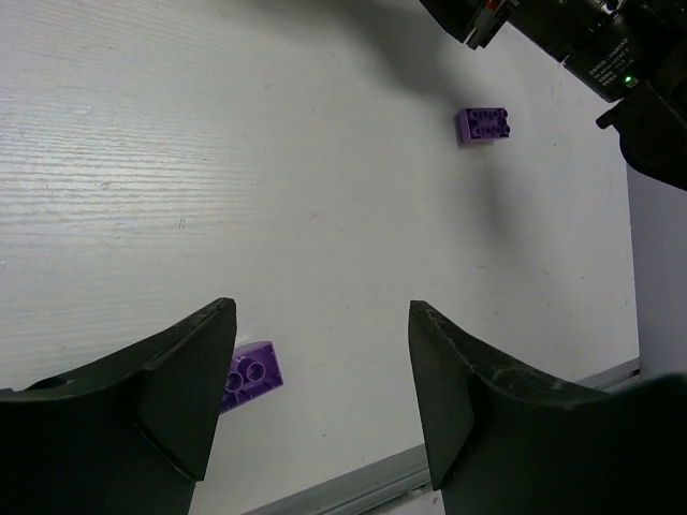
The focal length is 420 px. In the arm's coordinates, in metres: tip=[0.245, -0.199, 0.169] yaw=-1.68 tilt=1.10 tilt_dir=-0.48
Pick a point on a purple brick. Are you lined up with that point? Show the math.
Purple brick: at (485, 123)
Going straight down, the gripper lands at: (192, 305)
Gap right in the image: about 0.274 m
Gap up in the image: about 0.182 m
Image right, in the arm's axes = (cos(yaw), sin(yaw)) = (cos(-1.68), sin(-1.68)) = (-0.109, -0.994)
Image up, in the arm's axes = (-sin(yaw), cos(yaw)) = (0.994, -0.109)
Move = gap right * image right + gap up * image up = 0.274 * (-0.109, -0.994) + 0.182 * (0.994, -0.109) = (0.151, -0.292) m
Target = tip + move = (0.245, -0.199) + (0.151, -0.292) = (0.396, -0.491) m
Distance to move = sqrt(0.151^2 + (-0.292)^2) = 0.329 m
Lined up (within 0.02 m)? 0.329 >= 0.02, so no
